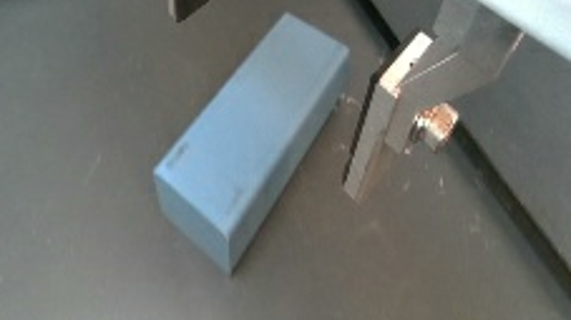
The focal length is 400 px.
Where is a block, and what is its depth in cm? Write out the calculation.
Pixel: (227, 170)
Edges: (205, 108), (296, 166)
Size in the image = √((296 − 205)² + (166 − 108)²) = 108 px
Actual size ≈ 4.6 cm
Depth = focal length × actual size ÷ size in the image = 400 × 4.6 ÷ 108 = 17.0 cm
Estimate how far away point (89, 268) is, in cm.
17.0
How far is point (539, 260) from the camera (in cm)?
17.0
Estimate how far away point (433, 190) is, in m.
0.19
